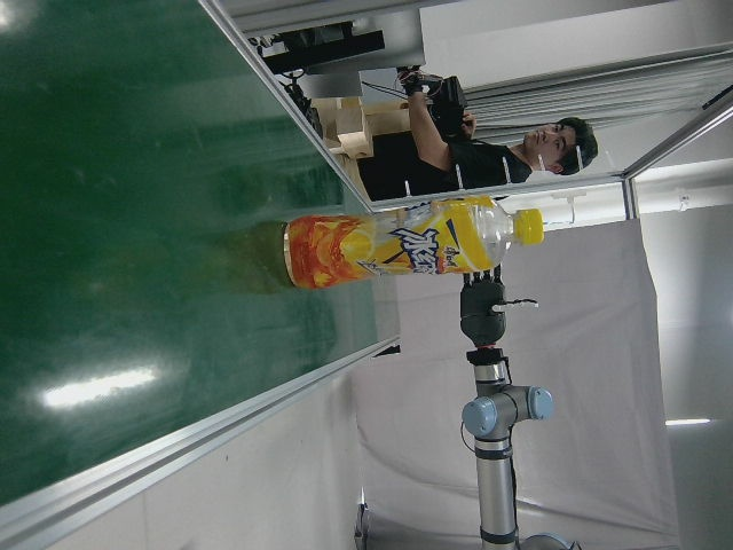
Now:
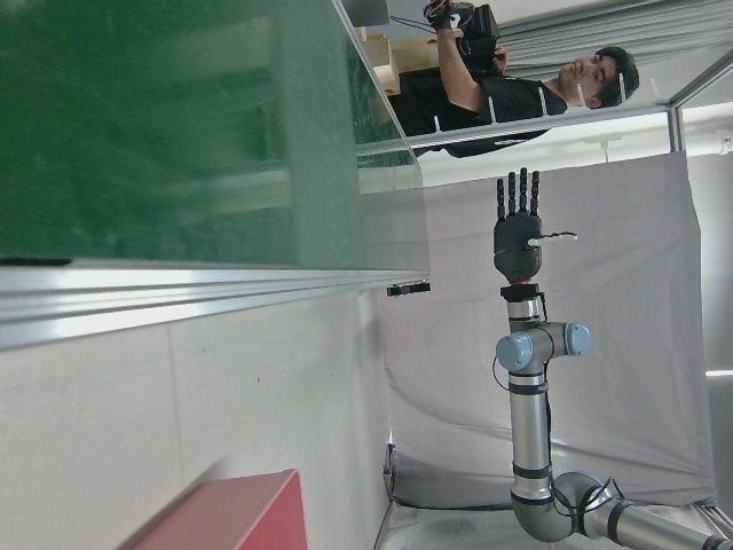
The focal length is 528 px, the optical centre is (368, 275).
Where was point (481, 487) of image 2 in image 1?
[453, 548]
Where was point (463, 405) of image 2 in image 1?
[434, 463]
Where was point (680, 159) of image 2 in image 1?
[635, 227]
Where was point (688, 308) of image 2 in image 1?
[648, 368]
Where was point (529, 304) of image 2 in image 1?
[495, 367]
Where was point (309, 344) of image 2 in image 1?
[279, 414]
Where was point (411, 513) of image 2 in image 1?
out of view
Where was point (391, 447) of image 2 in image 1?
[363, 507]
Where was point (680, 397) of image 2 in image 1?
[644, 455]
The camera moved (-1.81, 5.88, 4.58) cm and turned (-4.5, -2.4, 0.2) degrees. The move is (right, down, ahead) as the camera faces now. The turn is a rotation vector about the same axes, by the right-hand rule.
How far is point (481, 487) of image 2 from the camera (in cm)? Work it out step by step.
Same point in image 1: (453, 548)
Lens distortion: small
With the camera's turn undone = (453, 548) rotated by (4.5, 2.4, -0.2) degrees = (473, 499)
Disparity in y = 499 − 487 = 12 px
Pixels from centre = 499 − 275 = 224 px
Depth = (focal length × move down − pixels from centre × move ahead) ÷ disparity = (528 × 5.88 − 224 × 4.58) ÷ 12 = (3104.64 − 1025.92) ÷ 12 = 2078.72 ÷ 12 = 173.2 cm
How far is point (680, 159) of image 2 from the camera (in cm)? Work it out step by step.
Same point in image 1: (635, 227)
Lens distortion: small
With the camera's turn undone = (635, 227) rotated by (4.5, 2.4, -0.2) degrees = (666, 182)
Disparity in y = 182 − 159 = 23 px
Pixels from centre = 182 − 275 = -93 px
Depth = (focal length × move down − pixels from centre × move ahead) ÷ disparity = (528 × 5.88 − (-93) × 4.58) ÷ 23 = (3104.64 − (-425.94)) ÷ 23 = 3530.58 ÷ 23 = 153.5 cm
